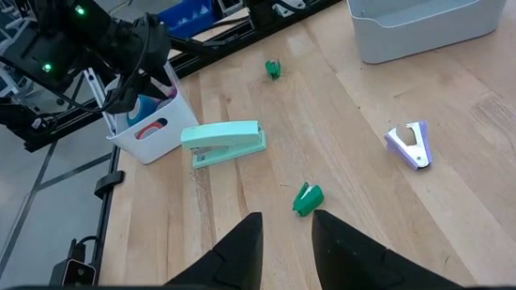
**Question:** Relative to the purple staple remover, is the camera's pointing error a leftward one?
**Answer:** Yes

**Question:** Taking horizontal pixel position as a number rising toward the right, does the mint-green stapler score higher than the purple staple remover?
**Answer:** No

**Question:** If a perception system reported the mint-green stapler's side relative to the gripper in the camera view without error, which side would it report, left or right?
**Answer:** Left

